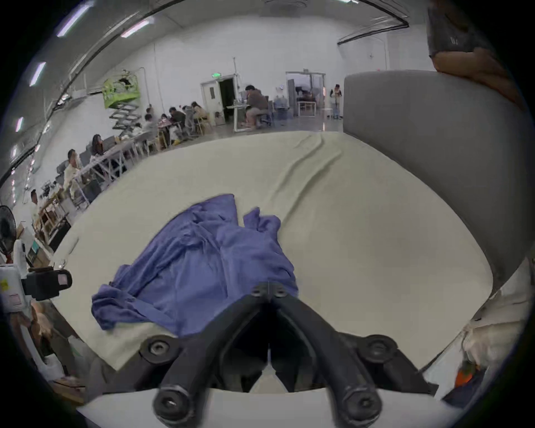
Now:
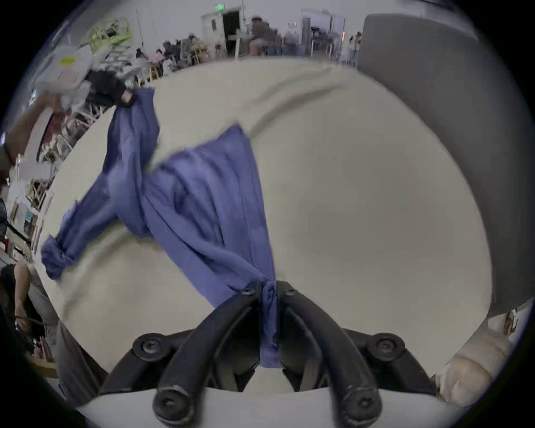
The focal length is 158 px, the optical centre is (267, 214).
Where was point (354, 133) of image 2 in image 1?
[354, 198]
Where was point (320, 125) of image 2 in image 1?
[331, 197]
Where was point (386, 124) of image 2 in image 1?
[375, 183]
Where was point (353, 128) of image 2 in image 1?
[353, 194]
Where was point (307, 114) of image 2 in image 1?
[322, 190]
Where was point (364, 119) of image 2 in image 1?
[359, 185]
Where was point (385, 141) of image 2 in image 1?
[376, 197]
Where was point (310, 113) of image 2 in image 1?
[324, 189]
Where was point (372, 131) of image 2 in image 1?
[366, 193]
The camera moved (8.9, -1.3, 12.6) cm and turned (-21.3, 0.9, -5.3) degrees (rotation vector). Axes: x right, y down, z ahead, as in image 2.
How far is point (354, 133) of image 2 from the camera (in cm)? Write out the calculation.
Same point in image 1: (354, 198)
Lens distortion: too large to triangulate
Estimated depth ≈ 26.1 cm
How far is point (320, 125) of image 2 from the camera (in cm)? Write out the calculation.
Same point in image 1: (331, 197)
Lens distortion: too large to triangulate
Estimated depth ≈ 27.0 cm
